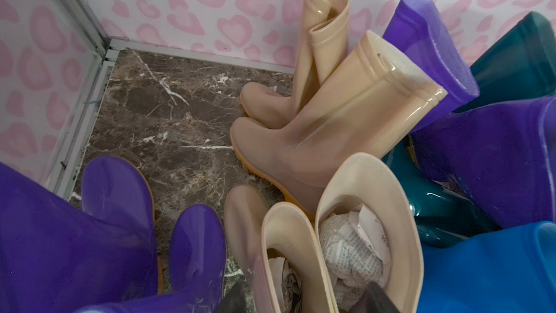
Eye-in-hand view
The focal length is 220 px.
how much to nudge the hand left or right for the beige rain boot at (364, 181)
[millimetres] 59mm right, approximately.
where's the tall beige rubber boot at (377, 94) from the tool tip, lateral vertical and depth
[millimetres] Estimate: 93mm right, 37mm up and 230mm forward.
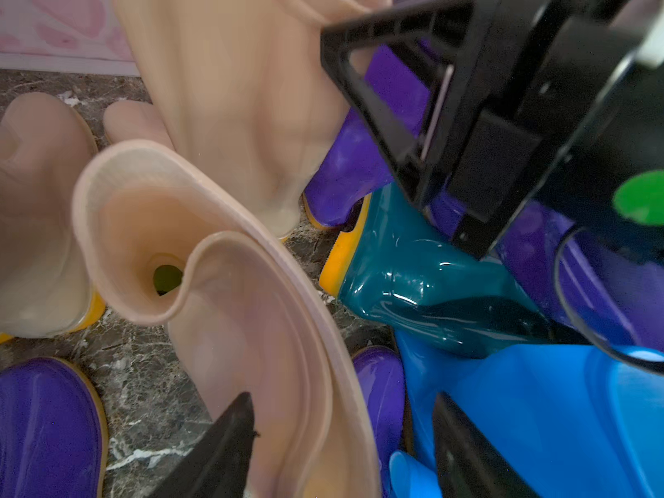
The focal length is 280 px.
how much to nudge the hand left or right for the purple rain boot at (40, 428)
[millimetres] 249mm left, approximately.
